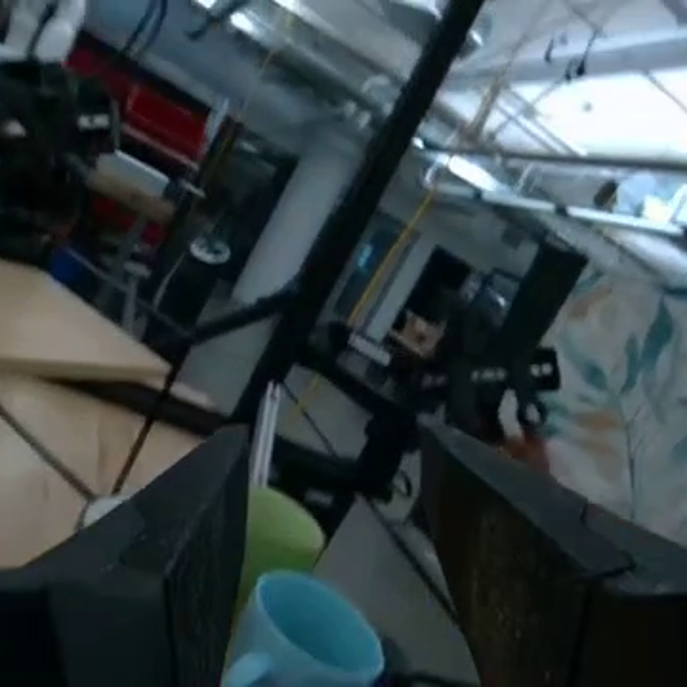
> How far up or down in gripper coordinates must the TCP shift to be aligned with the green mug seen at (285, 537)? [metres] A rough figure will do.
0.22 m down
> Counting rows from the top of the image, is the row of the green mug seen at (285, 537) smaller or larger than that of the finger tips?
larger
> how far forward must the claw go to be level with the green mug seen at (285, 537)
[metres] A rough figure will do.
0.28 m
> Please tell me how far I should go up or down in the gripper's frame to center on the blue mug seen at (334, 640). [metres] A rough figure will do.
0.27 m down
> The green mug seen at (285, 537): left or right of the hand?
left
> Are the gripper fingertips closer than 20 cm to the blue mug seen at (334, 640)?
nope
